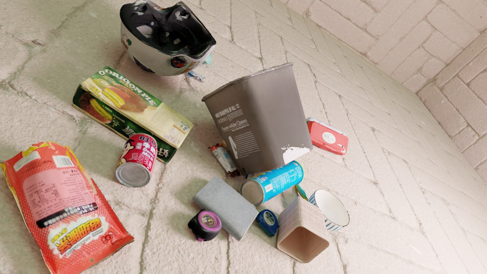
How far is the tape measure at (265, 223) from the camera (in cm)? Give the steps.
Edges: (259, 212), (276, 232)
Physical size parallel to the image plane ≈ 6.0 cm
Apparent size = √((276 - 259)² + (232 - 212)²) = 26 px
Focal length ≈ 350 px
Depth = focal length · physical size / apparent size = 350 · 6.0 / 26 = 80.8 cm
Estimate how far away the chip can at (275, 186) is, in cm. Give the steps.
Edges: (243, 196), (301, 165)
Physical size parallel to the image plane ≈ 16.7 cm
Apparent size = √((301 - 243)² + (196 - 165)²) = 66 px
Depth = focal length · physical size / apparent size = 350 · 16.7 / 66 = 88.6 cm
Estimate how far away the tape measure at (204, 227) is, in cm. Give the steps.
Edges: (195, 237), (217, 215)
Physical size parallel to the image plane ≈ 6.1 cm
Apparent size = √((217 - 195)² + (237 - 215)²) = 31 px
Depth = focal length · physical size / apparent size = 350 · 6.1 / 31 = 68.9 cm
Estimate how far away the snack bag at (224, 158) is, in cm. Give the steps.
Edges: (214, 145), (238, 176)
Physical size parallel to the image plane ≈ 9.6 cm
Apparent size = √((238 - 214)² + (176 - 145)²) = 39 px
Depth = focal length · physical size / apparent size = 350 · 9.6 / 39 = 86.2 cm
